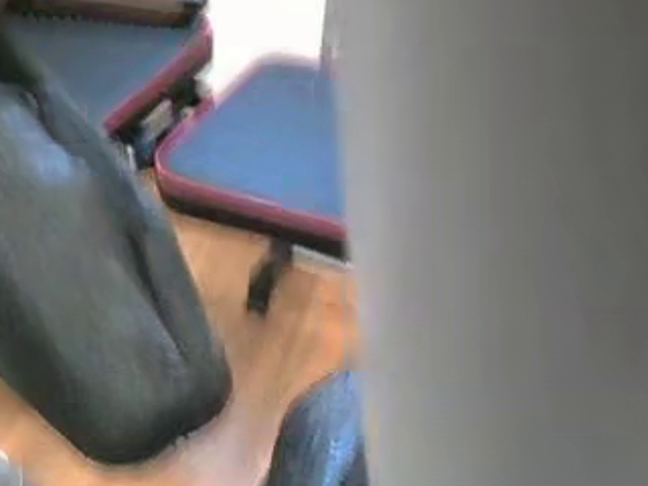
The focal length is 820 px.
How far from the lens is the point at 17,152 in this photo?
0.374ft

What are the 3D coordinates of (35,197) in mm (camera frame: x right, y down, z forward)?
(-37, -6, 110)

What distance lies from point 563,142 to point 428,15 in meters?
0.010

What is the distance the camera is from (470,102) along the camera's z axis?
44mm

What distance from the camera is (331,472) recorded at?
0.228 feet

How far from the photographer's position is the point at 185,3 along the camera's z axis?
0.187 metres

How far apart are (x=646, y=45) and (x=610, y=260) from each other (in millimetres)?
11

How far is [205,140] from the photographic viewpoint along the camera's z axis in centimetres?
82.4

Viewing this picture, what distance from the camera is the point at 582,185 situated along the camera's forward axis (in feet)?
0.139

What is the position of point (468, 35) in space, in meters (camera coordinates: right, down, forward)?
(0.008, -0.011, 0.043)

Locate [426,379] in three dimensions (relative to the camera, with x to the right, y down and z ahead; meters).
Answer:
(0.007, 0.009, 0.052)

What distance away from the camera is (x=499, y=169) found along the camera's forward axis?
0.144 feet

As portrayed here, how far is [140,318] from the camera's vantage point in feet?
0.346

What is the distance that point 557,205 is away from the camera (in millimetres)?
43
